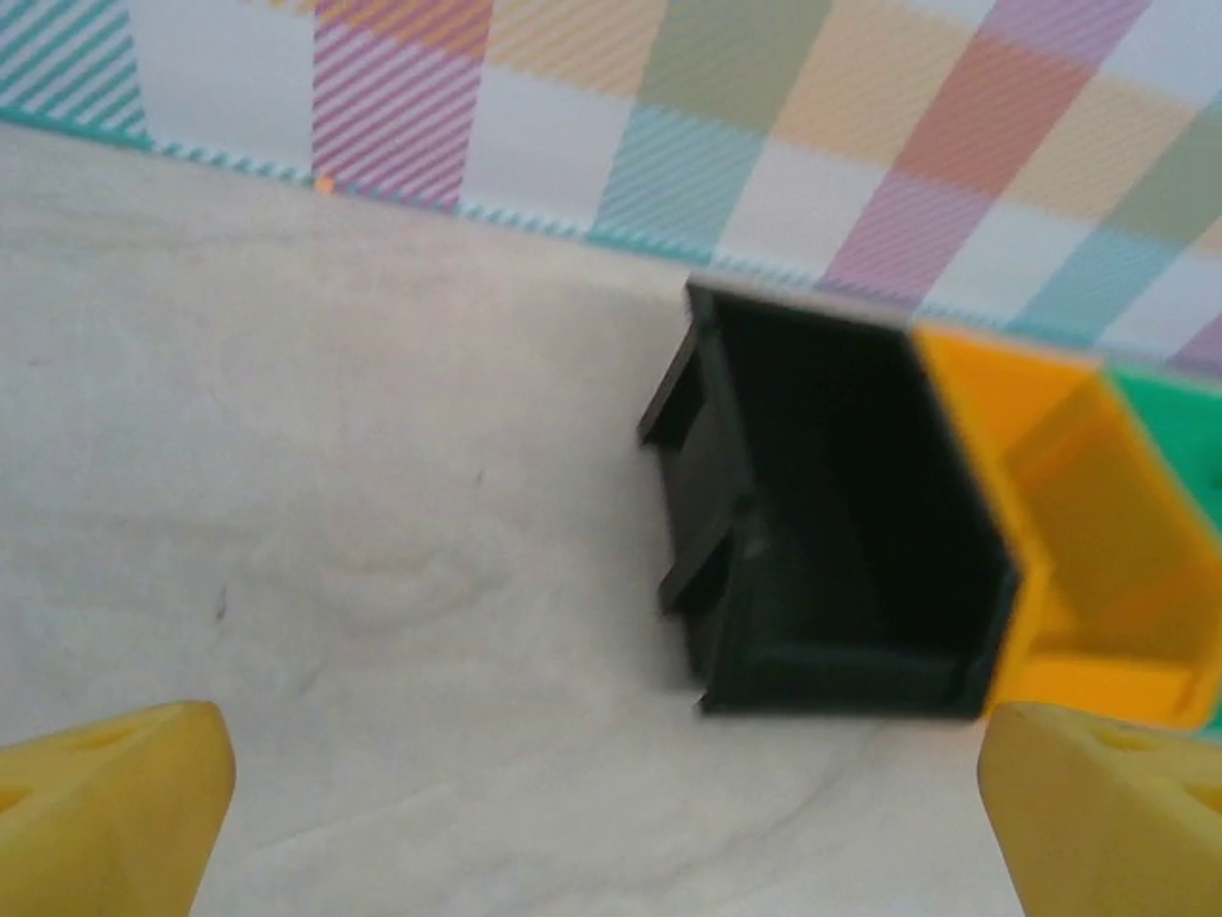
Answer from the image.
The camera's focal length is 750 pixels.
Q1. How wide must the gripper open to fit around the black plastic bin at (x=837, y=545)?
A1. 132 millimeters.

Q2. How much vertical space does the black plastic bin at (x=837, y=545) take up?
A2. 79 millimeters.

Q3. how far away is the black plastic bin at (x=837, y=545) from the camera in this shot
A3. 368 millimeters.

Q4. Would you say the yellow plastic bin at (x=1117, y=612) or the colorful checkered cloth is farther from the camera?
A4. The colorful checkered cloth.

